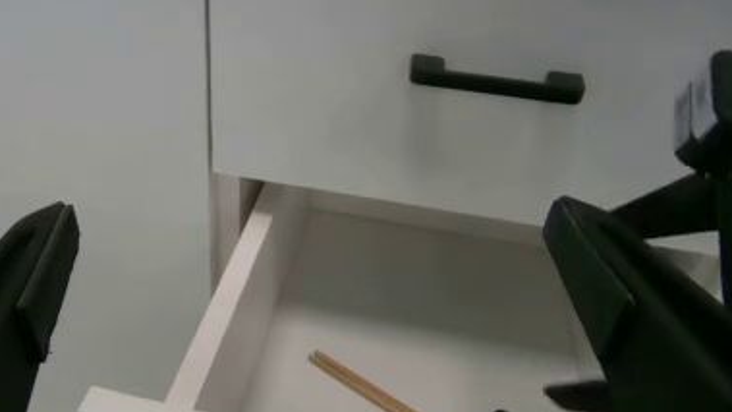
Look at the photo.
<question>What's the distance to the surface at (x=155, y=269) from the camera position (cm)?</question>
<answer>The surface at (x=155, y=269) has a depth from the camera of 51.2 centimetres.</answer>
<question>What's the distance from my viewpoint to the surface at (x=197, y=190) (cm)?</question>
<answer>Looking through the camera, the surface at (x=197, y=190) is about 46.7 centimetres away.</answer>
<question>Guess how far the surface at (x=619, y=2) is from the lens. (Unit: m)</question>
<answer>The range from the camera to the surface at (x=619, y=2) is 0.381 metres.</answer>
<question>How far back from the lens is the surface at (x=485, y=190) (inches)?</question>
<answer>In this image, the depth of the surface at (x=485, y=190) is roughly 17.7 inches.</answer>
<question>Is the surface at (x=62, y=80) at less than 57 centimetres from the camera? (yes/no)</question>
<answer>yes</answer>
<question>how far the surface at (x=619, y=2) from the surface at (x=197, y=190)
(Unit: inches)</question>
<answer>Measured in 3D, the distance from the surface at (x=619, y=2) to the surface at (x=197, y=190) is 11.5 inches.</answer>
